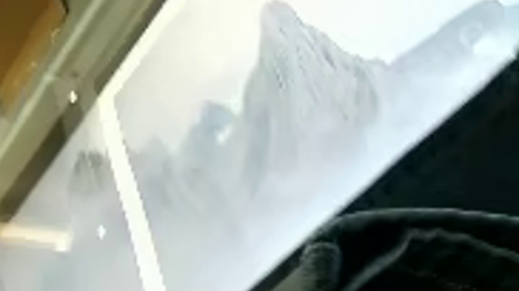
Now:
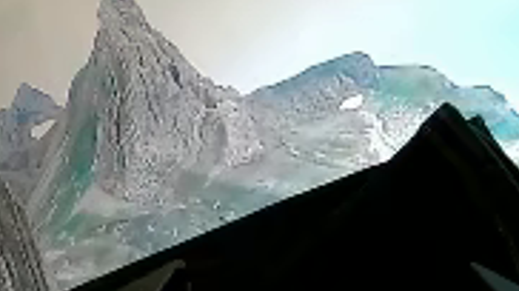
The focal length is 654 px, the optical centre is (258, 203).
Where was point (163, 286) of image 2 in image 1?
on the gripper
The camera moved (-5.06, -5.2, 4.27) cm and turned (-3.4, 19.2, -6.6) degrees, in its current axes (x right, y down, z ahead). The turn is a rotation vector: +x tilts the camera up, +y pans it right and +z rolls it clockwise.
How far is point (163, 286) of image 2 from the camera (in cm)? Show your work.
Same point in image 1: it moves with the camera, so can't triangulate
Depth by eye ≈ 14.4 cm
